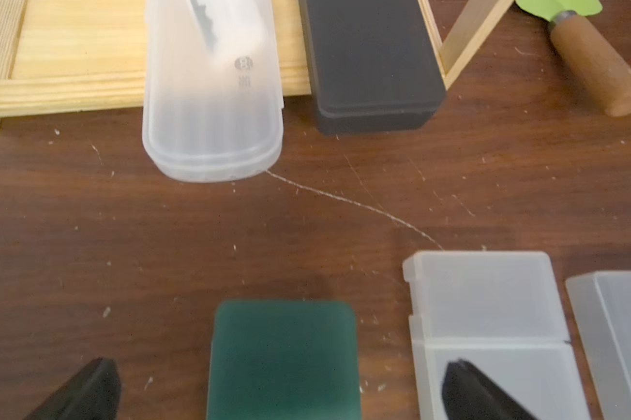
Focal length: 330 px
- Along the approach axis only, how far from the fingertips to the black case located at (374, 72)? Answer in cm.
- 12.1 cm
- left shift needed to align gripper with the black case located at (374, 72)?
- no
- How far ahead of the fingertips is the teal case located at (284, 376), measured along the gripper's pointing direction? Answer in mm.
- 31 mm
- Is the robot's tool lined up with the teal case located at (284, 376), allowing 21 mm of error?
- no
